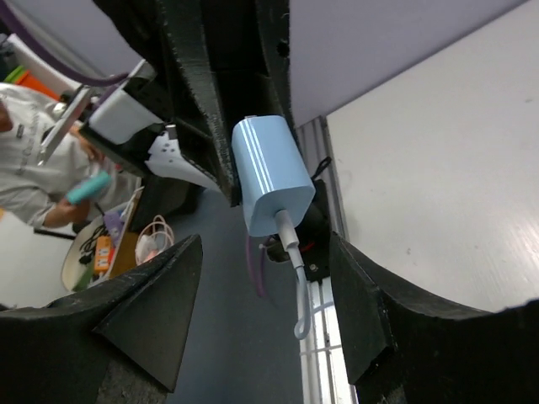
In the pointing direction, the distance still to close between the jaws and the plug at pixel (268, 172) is 1.6 cm.
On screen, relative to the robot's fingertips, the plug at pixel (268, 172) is higher.
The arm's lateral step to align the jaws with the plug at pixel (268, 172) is 0.2 cm to the right.
